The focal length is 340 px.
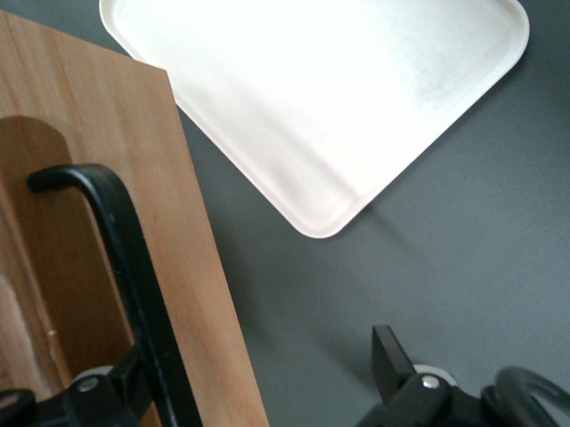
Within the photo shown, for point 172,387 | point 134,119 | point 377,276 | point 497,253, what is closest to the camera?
point 172,387

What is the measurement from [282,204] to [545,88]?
0.834 ft

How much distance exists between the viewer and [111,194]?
11.2cm

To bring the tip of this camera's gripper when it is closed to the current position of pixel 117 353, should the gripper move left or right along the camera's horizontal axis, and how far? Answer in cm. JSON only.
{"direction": "left", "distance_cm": 6.2}

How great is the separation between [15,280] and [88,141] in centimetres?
6.7

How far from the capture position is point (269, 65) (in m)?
0.35

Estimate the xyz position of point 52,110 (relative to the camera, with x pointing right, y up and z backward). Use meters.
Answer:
(-0.099, 0.043, -0.142)

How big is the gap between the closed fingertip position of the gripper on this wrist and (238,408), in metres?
0.08

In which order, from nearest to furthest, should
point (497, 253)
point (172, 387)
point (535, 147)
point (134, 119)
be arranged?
1. point (172, 387)
2. point (134, 119)
3. point (535, 147)
4. point (497, 253)

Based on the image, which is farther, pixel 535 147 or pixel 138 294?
pixel 535 147

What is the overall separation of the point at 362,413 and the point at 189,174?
1.116 feet

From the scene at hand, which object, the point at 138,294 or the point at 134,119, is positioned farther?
the point at 134,119

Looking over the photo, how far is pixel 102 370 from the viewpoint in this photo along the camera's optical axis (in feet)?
0.37

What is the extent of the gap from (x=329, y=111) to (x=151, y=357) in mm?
284

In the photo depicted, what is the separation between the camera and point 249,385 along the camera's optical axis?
0.720 feet

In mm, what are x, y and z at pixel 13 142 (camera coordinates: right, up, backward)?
(-102, 26, -126)

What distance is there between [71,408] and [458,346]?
0.35m

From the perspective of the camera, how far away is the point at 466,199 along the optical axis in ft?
1.03

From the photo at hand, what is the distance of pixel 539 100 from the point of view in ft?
0.93

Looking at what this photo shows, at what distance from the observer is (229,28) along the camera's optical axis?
0.35m

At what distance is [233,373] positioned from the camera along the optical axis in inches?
8.17

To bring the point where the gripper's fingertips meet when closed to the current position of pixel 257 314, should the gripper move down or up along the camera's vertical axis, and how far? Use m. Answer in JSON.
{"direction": "down", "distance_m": 0.067}

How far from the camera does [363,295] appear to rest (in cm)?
36.3

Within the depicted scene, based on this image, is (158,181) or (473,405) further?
(158,181)

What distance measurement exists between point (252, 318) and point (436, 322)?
0.675 ft

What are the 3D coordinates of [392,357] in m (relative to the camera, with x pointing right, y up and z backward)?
(0.034, -0.047, -0.111)

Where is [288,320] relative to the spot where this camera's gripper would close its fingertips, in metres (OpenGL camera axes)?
(0.009, -0.071, -0.243)
